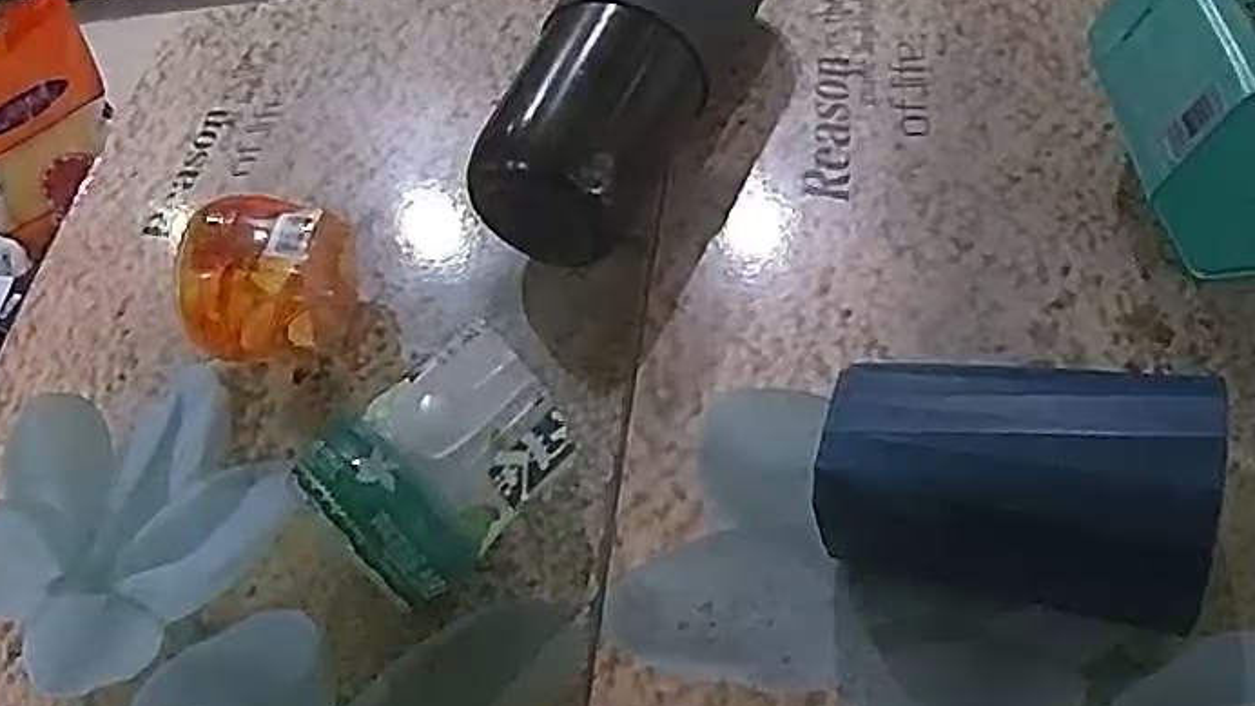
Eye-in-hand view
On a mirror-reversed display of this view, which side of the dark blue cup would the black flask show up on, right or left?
right
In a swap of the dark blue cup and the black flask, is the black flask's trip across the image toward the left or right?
right
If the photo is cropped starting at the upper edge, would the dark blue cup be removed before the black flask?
no
